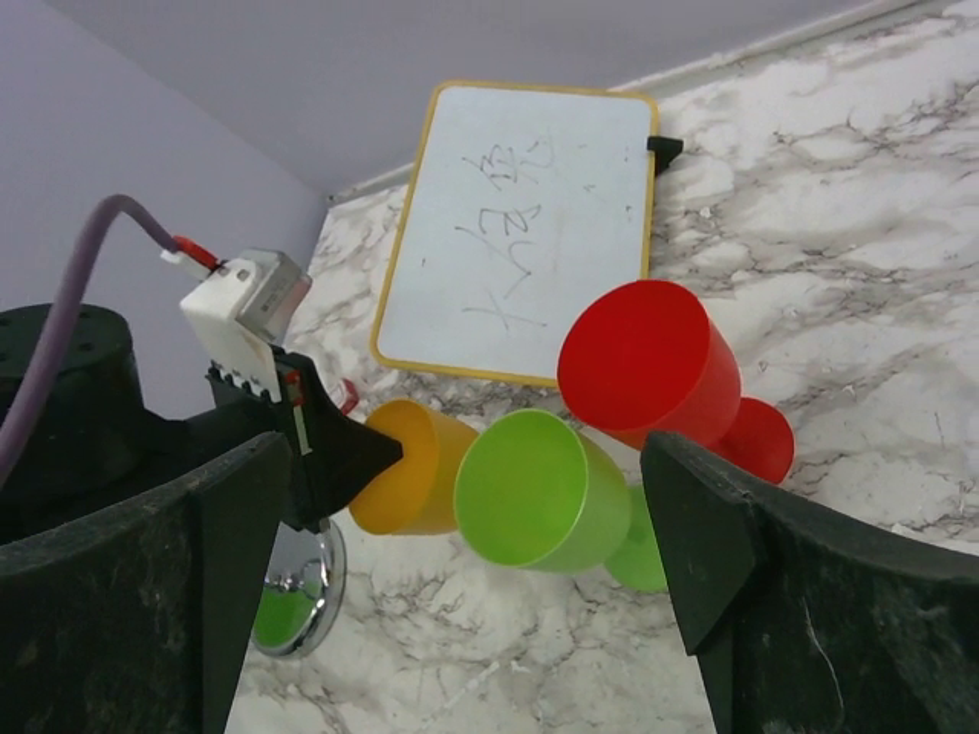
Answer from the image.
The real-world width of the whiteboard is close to two hundred eight millimetres.
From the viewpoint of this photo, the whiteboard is five hundred fourteen millimetres away.
